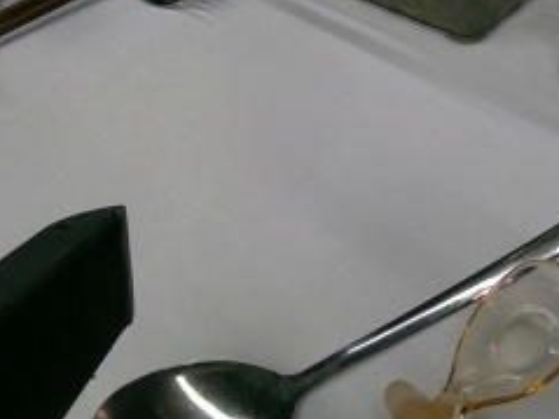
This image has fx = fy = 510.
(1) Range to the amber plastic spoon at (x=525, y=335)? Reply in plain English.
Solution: The amber plastic spoon at (x=525, y=335) sits 13.4cm from the camera.
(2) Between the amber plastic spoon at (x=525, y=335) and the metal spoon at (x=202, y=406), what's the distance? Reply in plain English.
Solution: The metal spoon at (x=202, y=406) lies at a distance from the amber plastic spoon at (x=525, y=335) of about 8.7cm.
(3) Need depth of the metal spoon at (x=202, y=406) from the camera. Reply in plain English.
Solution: The metal spoon at (x=202, y=406) is at a depth of 13.1cm.
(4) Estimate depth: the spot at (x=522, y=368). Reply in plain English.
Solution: The spot at (x=522, y=368) sits 12.9cm from the camera.
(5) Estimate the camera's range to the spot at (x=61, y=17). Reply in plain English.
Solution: The spot at (x=61, y=17) lies at roughly 29.7cm from the camera.
